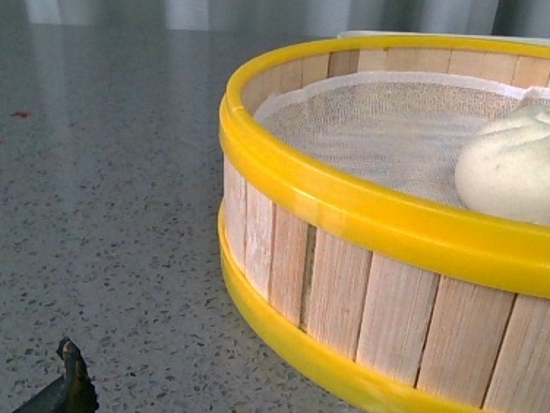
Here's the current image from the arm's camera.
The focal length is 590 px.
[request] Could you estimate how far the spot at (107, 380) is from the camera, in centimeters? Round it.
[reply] Its depth is about 17 centimeters.
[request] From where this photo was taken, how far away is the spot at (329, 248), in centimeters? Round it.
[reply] 16 centimeters, roughly.
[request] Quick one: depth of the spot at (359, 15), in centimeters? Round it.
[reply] It's about 66 centimeters away.
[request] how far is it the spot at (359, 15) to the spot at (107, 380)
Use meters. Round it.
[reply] Approximately 0.57 meters.
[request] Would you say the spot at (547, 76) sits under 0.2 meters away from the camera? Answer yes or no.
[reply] no
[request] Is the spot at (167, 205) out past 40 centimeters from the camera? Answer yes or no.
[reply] no
